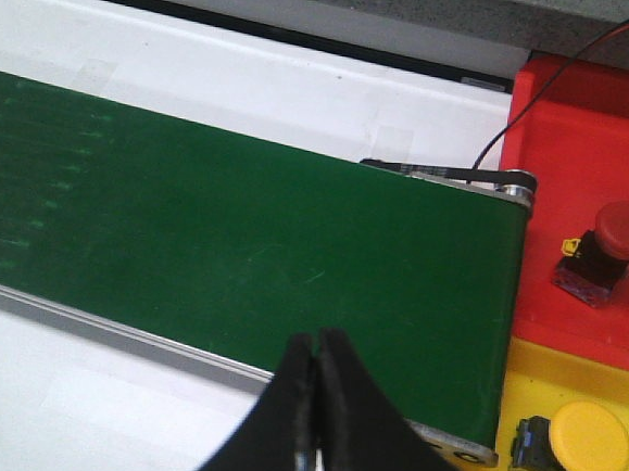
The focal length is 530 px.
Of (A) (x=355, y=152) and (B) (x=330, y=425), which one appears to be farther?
(A) (x=355, y=152)

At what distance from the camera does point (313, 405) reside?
3.41 inches

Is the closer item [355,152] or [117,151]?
[117,151]

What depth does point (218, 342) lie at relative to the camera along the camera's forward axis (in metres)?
0.293

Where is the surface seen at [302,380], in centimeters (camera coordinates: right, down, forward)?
(-0.2, 2.4, 9.0)

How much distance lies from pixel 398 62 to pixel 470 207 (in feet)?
0.694

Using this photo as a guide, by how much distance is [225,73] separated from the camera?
48.7cm

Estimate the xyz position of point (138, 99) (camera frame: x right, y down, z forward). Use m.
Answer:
(-0.155, -0.120, 0.472)

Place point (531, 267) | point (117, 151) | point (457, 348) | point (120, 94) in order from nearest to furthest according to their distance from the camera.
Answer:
point (457, 348) < point (117, 151) < point (531, 267) < point (120, 94)

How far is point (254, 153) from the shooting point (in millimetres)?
355

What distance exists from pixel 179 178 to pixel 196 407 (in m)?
0.147

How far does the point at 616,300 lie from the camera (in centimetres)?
37.3

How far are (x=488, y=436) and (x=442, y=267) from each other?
9.4 centimetres

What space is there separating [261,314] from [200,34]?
32.7cm

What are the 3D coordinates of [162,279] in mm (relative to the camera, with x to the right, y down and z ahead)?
(-88, 26, 312)

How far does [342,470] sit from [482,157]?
380 mm

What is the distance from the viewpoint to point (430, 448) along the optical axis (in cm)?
7.1

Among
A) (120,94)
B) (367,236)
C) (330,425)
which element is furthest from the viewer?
(120,94)

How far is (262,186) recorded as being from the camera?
13.50 inches

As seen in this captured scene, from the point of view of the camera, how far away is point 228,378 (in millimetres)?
354

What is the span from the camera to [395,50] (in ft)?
1.581

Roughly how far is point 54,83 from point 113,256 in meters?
0.249

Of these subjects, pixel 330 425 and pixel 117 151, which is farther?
pixel 117 151
